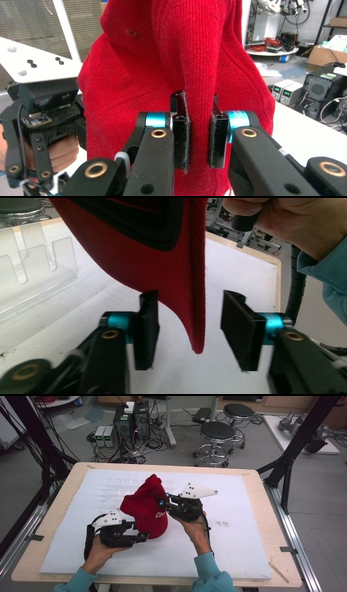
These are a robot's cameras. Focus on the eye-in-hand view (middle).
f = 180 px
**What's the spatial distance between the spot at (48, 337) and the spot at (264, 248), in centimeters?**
260.2 centimeters

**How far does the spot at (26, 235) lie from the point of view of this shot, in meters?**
0.255 meters

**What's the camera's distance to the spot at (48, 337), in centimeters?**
20.1 centimeters

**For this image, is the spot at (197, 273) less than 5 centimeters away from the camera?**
No

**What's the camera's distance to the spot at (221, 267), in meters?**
0.405 meters

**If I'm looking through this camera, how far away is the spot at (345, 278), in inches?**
6.6 inches

